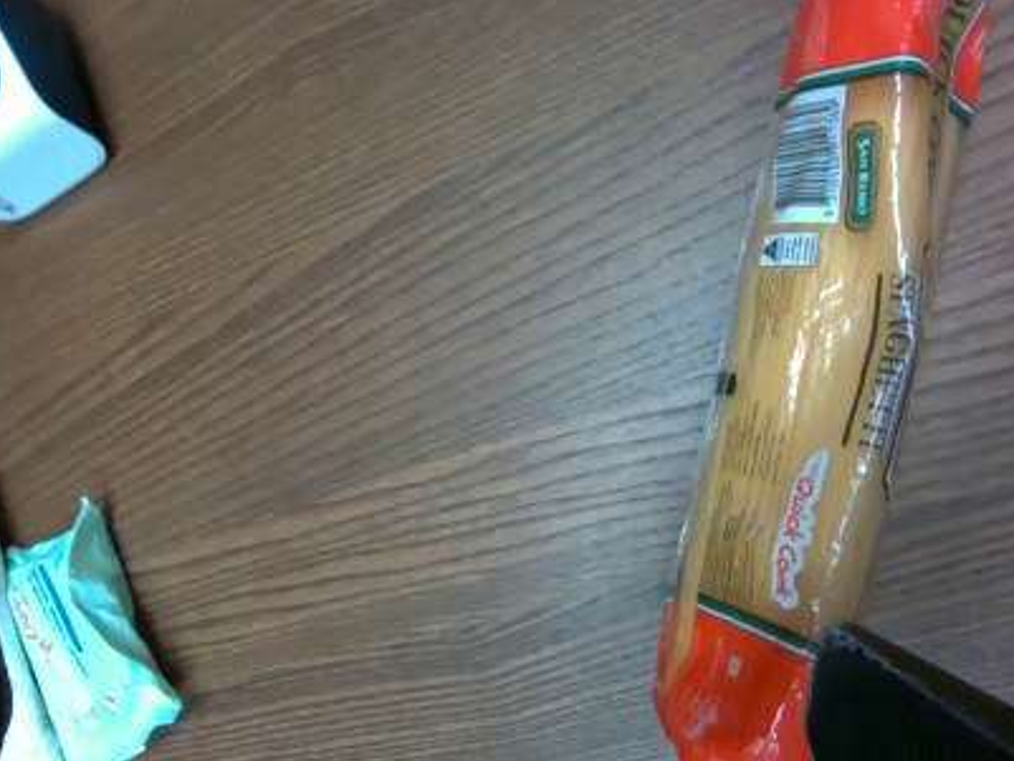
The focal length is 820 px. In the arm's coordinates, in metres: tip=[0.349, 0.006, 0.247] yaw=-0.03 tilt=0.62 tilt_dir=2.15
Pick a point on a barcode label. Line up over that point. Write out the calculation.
Barcode label: at (800, 178)
Where the gripper would land: (650, 494)
Error right in the image ≈ 0.056 m
Error up in the image ≈ 0.111 m
Image right, in the arm's axes = (cos(yaw), sin(yaw)) = (cos(-0.03), sin(-0.03)) = (1.000, -0.030)
Image up, in the arm's axes = (-sin(yaw), cos(yaw)) = (0.030, 1.000)
Move = error right × image right + error up × image up = 0.056 × (1.000, -0.030) + 0.111 × (0.030, 1.000) = (0.059, 0.109) m
New position = tip + move = (0.349, 0.006) + (0.059, 0.109) = (0.408, 0.115) m
Distance to move = √(0.059² + 0.109²) = 0.124 m
Lined up before moving (within 0.02 m)? 0.124 ≥ 0.02, so no
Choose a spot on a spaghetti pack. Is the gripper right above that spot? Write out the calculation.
Spaghetti pack: at (833, 370)
Where the gripper would land: (650, 494)
Error right in the image ≈ 0.063 m
Error up in the image ≈ 0.046 m
Image right, in the arm's axes = (cos(yaw), sin(yaw)) = (cos(-0.03), sin(-0.03)) = (1.000, -0.030)
Image up, in the arm's axes = (-sin(yaw), cos(yaw)) = (0.030, 1.000)
Move = error right × image right + error up × image up = 0.063 × (1.000, -0.030) + 0.046 × (0.030, 1.000) = (0.064, 0.044) m
New position = tip + move = (0.349, 0.006) + (0.064, 0.044) = (0.413, 0.050) m
Distance to move = √(0.064² + 0.044²) = 0.078 m
Lined up (within 0.02 m)? 0.078 ≥ 0.02, so no
